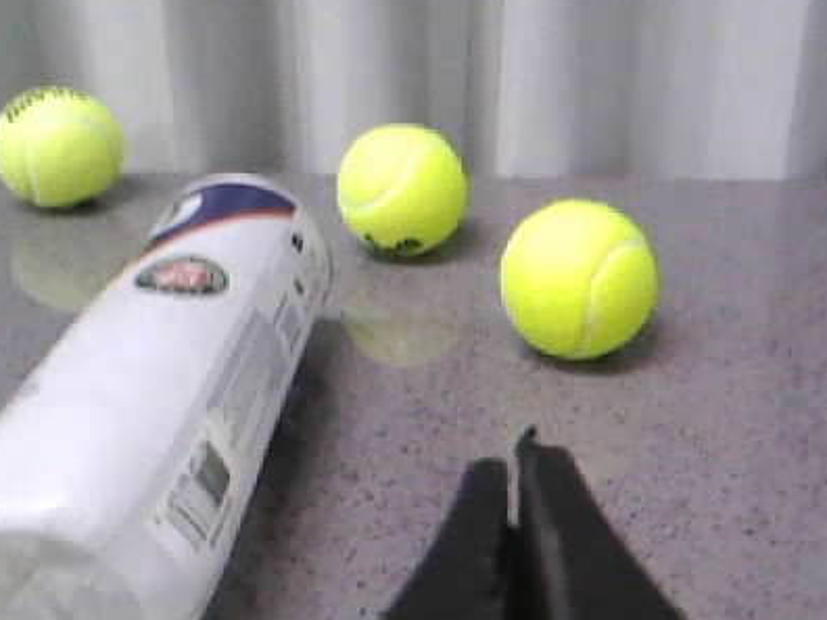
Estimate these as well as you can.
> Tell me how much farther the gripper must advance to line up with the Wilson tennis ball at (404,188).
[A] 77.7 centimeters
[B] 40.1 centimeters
B
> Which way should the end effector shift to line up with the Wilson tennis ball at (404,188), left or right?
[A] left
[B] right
A
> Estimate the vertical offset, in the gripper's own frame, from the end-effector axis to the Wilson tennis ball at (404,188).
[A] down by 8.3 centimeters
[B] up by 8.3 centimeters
A
